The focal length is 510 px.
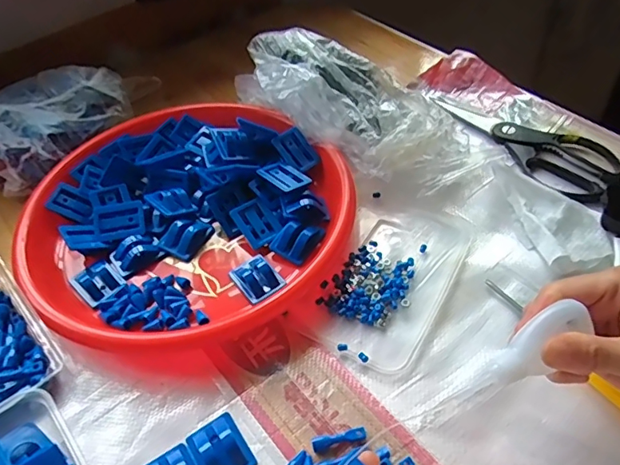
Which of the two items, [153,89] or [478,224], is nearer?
[478,224]

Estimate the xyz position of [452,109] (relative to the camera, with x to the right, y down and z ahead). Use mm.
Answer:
(167, -143, 584)

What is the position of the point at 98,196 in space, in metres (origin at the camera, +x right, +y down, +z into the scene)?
(-0.204, -0.034, 0.498)

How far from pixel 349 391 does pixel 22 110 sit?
0.456 m

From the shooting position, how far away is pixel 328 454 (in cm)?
34.1

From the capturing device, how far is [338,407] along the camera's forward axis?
362 millimetres

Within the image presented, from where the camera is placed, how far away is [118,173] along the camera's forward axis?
0.510 meters

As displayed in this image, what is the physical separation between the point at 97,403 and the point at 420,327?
0.253m

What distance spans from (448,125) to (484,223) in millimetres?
103

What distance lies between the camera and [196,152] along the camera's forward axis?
1.713 ft

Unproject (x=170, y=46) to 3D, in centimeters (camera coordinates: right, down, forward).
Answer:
(-20.4, -27.2, 74.8)

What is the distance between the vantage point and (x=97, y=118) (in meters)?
0.572

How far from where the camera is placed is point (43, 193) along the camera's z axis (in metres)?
0.495

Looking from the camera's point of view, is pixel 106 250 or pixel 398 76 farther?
pixel 398 76

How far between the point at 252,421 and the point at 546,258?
272 mm

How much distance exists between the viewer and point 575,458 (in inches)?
12.93

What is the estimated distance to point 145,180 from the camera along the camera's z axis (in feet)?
1.691

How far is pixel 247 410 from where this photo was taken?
14.48 inches

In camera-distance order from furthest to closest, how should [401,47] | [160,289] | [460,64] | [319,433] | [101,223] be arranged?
[401,47]
[460,64]
[101,223]
[160,289]
[319,433]

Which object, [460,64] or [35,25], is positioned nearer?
[460,64]

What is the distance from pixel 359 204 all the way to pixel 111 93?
1.069 feet

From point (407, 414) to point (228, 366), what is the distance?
13.9 cm

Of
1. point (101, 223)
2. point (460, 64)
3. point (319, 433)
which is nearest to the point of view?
point (319, 433)
